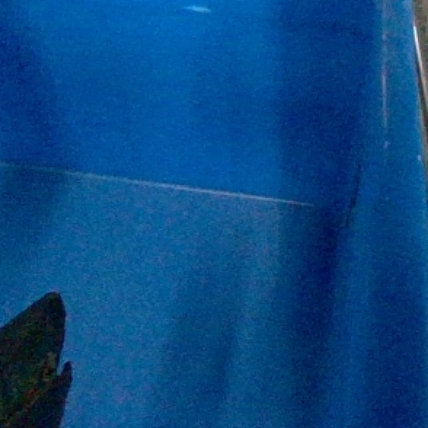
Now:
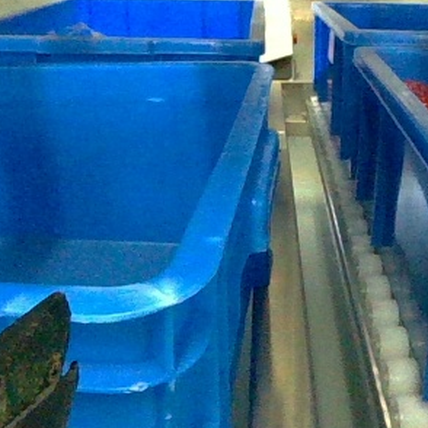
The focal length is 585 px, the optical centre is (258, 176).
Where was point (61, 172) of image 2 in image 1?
[59, 94]
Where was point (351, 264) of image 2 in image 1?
out of view
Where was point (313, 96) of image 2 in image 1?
out of view
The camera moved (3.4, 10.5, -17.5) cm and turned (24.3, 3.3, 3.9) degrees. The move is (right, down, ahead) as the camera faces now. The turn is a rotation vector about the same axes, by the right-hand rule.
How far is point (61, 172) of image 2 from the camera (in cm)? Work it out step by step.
Same point in image 1: (59, 94)
Lens distortion: small
Corrected for the turn = (59, 94) rotated by (-24.3, -3.3, -3.9) degrees = (15, 364)
Parallax in y = 364 - 172 = 192 px
Pixels from centre = 364 - 176 = 188 px
Depth = (focal length * move down - pixels from centre * move ahead) / parallax = (585 * 10.5 - 188 * (-17.5)) / 192 = (6142.5 - (-3290)) / 192 = 9432.5 / 192 = 49.1 cm
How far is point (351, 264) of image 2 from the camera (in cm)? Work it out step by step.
Same point in image 1: out of view, so can't triangulate
Depth: about 55.0 cm
